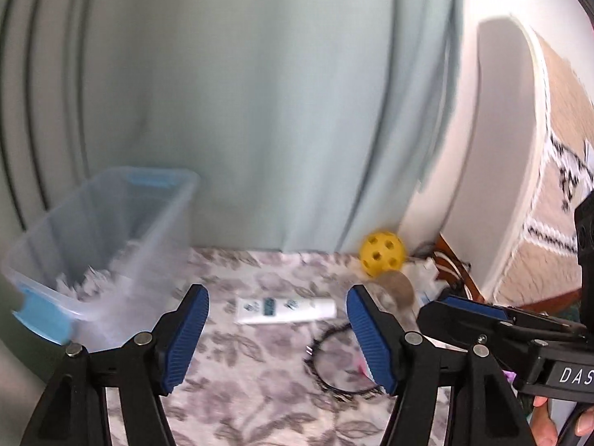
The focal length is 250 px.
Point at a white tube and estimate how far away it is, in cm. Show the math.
Position in the image: (285, 310)
Endpoints: (235, 311), (337, 310)
Size in pixels = √((337 − 235)² + (311 − 310)²) = 102 px
Actual size ≈ 15.1 cm
Depth = focal length × actual size / size in pixels = 250 × 15.1 / 102 = 37.0 cm
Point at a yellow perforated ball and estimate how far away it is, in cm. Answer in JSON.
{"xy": [382, 254], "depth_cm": 41.1}
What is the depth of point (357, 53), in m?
0.266
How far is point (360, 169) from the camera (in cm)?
36.2
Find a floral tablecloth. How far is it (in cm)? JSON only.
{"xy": [245, 405], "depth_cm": 23.6}
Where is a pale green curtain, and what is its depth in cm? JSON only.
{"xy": [257, 105], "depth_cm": 32.5}
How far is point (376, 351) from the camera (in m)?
0.069
